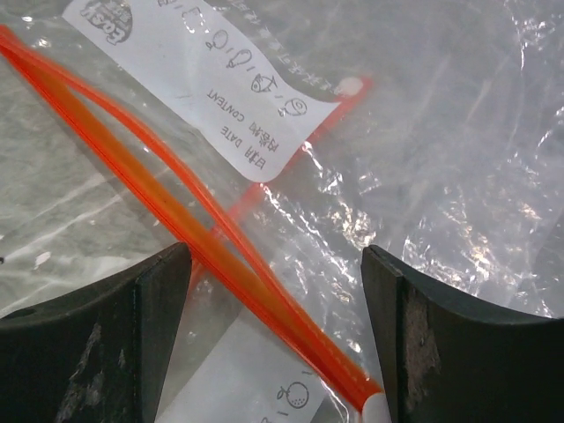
- Is pixel (25, 95) or pixel (346, 24) the nearer one?
- Pixel (25, 95)
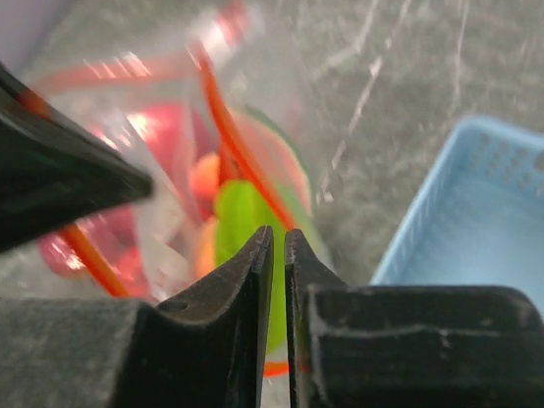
- Is pixel (440, 238) or pixel (84, 66) the nearer one?
- Pixel (440, 238)
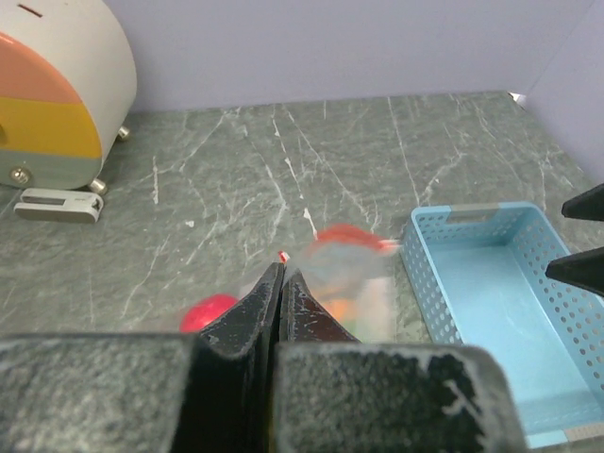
- Is pixel (411, 402) or pixel (60, 327) the nearer one?
- Pixel (411, 402)
